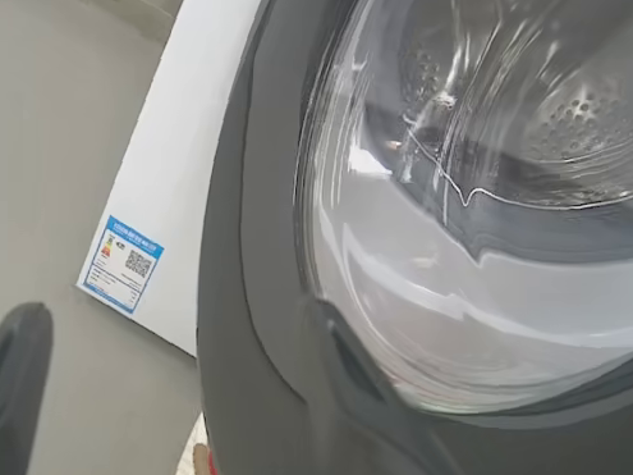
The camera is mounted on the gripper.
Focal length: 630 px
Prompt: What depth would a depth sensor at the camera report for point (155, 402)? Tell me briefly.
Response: Roughly 61.1cm from the viewpoint.

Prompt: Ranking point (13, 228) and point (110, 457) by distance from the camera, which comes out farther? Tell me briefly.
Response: Looks like point (13, 228).

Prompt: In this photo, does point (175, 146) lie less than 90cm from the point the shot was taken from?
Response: yes

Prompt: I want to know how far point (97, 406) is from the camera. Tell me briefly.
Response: Looks like 56.8cm.

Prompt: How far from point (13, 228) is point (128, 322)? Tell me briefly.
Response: 17.1cm or so.

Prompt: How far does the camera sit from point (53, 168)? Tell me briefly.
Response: Somewhere near 76.1cm.

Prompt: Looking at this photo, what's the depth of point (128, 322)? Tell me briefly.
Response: About 66.2cm.

